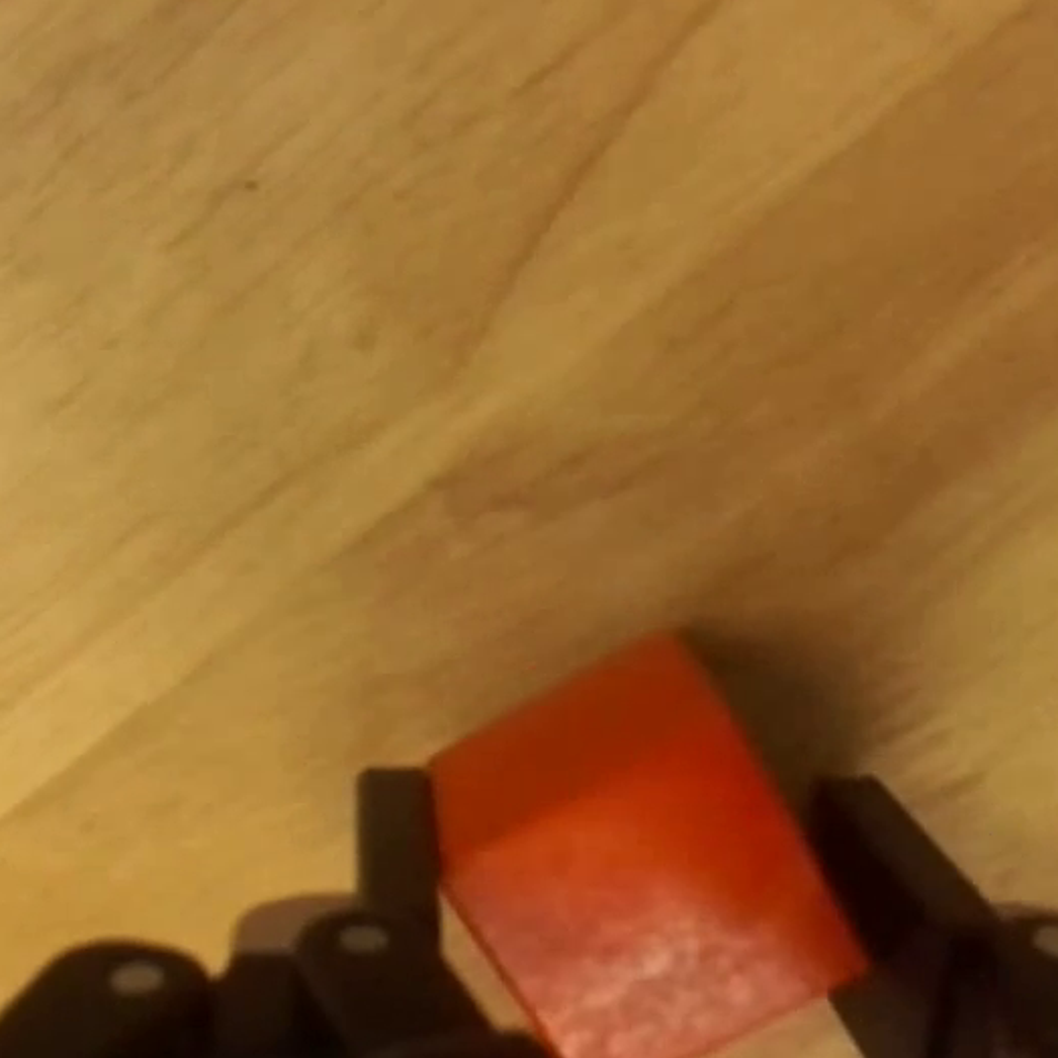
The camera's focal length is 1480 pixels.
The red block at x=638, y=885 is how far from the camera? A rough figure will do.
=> 6 inches
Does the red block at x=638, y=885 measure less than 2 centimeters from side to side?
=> nope
